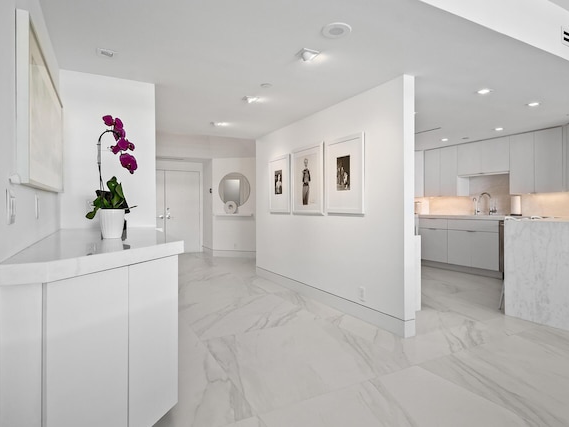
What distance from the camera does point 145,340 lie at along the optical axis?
157cm

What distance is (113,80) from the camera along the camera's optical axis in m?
3.17

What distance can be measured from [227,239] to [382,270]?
5270 millimetres

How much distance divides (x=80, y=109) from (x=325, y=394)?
2.95 metres

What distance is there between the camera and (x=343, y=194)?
12.2 ft

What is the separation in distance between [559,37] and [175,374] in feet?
11.3

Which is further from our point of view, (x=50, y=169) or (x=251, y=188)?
(x=251, y=188)

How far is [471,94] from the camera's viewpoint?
348cm

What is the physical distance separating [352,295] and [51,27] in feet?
10.7

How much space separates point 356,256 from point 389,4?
229cm

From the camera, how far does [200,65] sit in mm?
2867

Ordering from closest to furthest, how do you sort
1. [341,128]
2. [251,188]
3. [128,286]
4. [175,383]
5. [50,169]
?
[128,286] < [175,383] < [50,169] < [341,128] < [251,188]

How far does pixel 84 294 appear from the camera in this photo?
1.28 metres

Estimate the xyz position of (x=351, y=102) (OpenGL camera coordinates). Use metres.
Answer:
(0.70, 1.16, -3.64)

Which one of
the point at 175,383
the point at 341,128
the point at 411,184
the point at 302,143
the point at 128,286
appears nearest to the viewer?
the point at 128,286

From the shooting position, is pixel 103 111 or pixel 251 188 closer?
pixel 103 111

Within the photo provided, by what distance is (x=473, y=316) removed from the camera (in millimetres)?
3526

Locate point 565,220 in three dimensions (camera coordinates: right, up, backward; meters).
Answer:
(2.66, -0.07, -3.22)

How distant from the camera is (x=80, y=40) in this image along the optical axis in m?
2.48

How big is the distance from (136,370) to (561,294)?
3.57 meters

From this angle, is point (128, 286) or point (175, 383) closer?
point (128, 286)

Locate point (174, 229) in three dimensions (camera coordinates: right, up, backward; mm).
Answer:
(-2619, -382, -8477)

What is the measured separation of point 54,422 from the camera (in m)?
1.20
